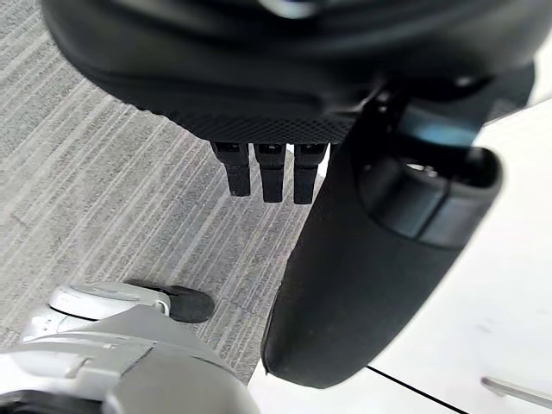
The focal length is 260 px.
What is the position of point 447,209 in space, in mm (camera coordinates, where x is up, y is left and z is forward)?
(2, -26, 42)

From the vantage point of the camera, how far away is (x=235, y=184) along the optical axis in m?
0.16

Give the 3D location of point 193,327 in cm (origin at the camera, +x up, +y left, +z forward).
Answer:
(-23.9, 20.8, 56.9)

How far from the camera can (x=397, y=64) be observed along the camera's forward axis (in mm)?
43

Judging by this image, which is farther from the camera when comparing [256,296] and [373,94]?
[256,296]

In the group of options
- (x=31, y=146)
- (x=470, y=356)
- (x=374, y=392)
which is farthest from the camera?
(x=31, y=146)

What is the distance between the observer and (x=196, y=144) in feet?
2.07

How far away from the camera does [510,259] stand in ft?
0.92

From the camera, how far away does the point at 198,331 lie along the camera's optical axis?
57.1cm

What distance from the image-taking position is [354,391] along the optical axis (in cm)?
35.8

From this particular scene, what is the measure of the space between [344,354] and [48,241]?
64.7 cm

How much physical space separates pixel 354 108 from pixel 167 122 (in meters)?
0.67

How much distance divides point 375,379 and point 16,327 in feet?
2.06

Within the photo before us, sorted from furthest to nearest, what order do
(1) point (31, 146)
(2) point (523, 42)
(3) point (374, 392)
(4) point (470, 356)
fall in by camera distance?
(1) point (31, 146) → (3) point (374, 392) → (4) point (470, 356) → (2) point (523, 42)

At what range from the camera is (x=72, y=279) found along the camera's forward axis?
50.3 cm

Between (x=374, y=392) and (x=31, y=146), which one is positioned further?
(x=31, y=146)

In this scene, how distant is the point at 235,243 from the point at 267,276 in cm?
11.8

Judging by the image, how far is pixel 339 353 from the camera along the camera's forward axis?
0.07m

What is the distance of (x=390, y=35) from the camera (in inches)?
1.52

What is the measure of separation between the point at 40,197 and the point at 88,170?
97mm

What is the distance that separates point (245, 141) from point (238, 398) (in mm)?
101

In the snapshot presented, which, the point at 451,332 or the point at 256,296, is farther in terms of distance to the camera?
the point at 256,296

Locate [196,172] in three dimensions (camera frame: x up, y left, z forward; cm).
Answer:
(11.4, 22.1, 62.2)
